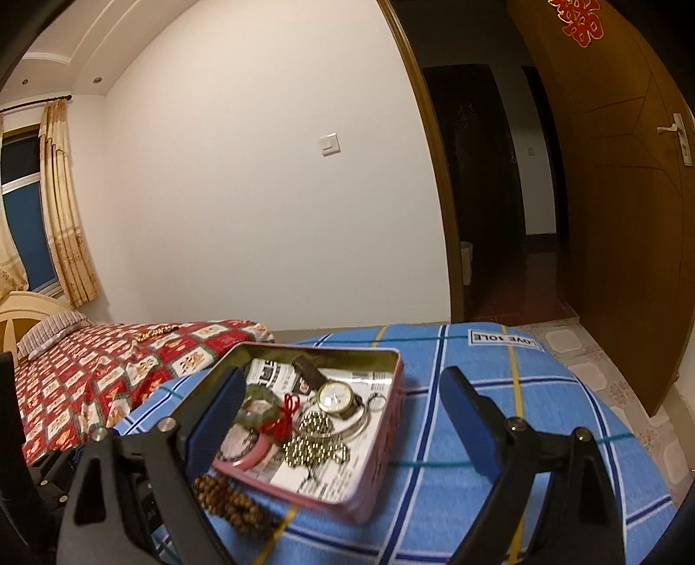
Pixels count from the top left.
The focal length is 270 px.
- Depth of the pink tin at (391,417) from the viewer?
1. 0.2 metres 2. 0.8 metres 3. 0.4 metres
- 1
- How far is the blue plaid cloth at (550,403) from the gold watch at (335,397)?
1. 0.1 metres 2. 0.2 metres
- 2
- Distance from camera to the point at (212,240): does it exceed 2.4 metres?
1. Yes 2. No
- 2
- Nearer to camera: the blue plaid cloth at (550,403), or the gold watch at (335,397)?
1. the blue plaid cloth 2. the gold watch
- 1
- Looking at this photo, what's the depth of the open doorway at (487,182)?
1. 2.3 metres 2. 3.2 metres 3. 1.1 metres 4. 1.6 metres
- 1
